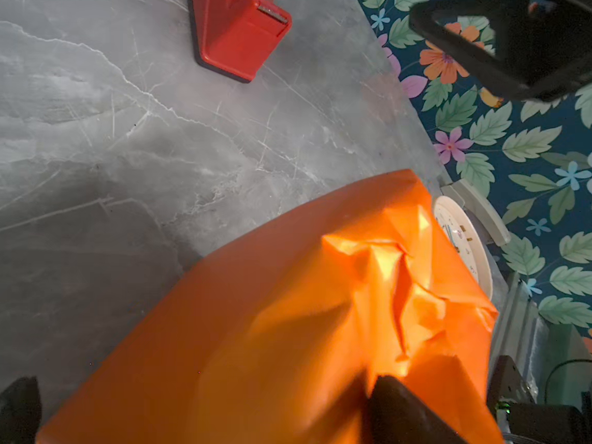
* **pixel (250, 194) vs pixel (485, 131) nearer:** pixel (250, 194)
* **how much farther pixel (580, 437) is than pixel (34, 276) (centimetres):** 26
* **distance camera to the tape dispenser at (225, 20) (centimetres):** 27
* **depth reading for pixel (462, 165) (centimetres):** 70
